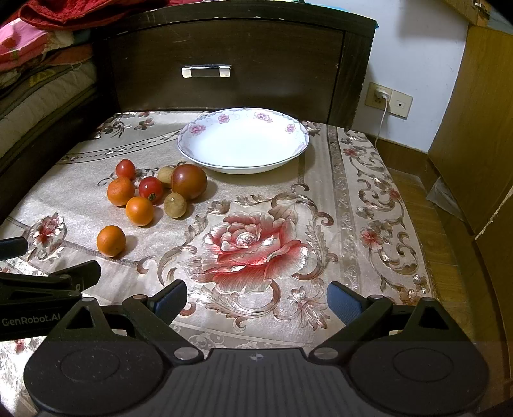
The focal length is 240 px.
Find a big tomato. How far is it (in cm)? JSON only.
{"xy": [189, 181], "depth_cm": 24.1}
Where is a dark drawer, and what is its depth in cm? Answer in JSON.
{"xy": [224, 64], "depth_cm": 33.9}
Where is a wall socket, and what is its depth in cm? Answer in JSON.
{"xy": [382, 95], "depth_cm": 62.5}
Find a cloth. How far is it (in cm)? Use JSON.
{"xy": [321, 250], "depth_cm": 21.8}
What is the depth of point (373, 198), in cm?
27.3
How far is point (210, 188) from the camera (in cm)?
27.8
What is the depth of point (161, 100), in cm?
40.4
